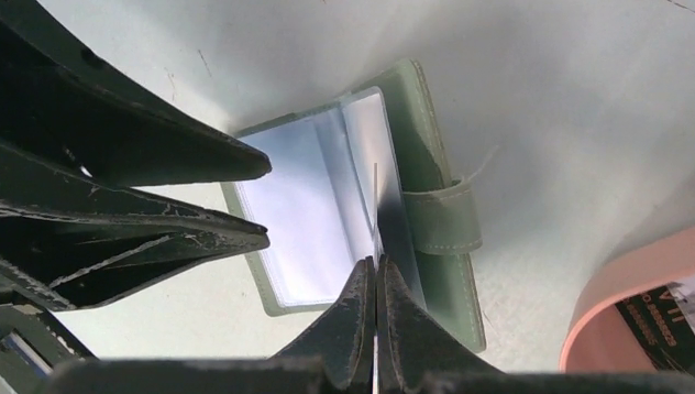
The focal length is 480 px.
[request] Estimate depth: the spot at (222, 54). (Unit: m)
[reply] 0.253 m
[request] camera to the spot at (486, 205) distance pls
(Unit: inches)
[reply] 7.9 in
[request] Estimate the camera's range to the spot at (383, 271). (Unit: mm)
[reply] 130 mm
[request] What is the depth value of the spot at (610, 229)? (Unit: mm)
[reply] 176 mm
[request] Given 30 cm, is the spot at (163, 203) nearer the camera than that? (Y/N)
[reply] Y
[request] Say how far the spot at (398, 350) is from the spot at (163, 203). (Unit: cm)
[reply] 12.3 cm
